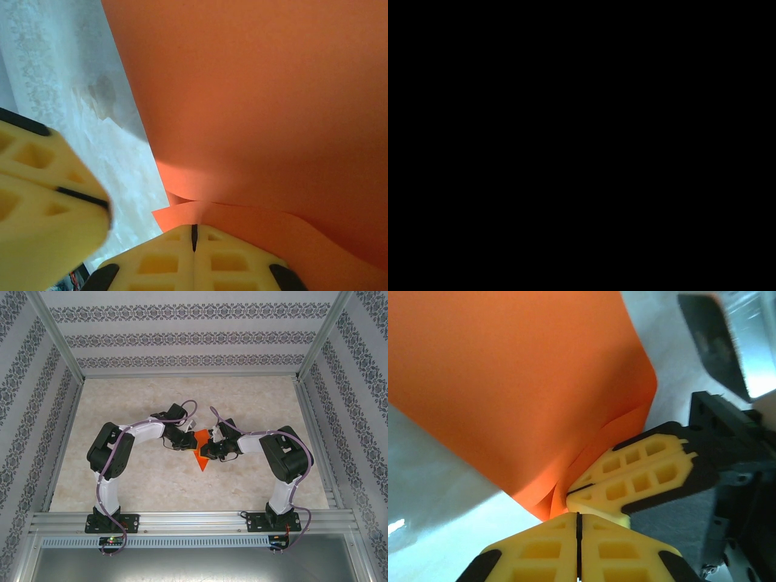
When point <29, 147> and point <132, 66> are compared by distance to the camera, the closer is point <29, 147>.
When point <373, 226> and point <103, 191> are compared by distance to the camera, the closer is point <373, 226>.
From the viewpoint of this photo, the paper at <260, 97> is 2 inches away.
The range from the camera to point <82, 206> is 3 inches.
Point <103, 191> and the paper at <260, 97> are 2 inches apart.
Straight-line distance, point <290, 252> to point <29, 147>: 3 inches.
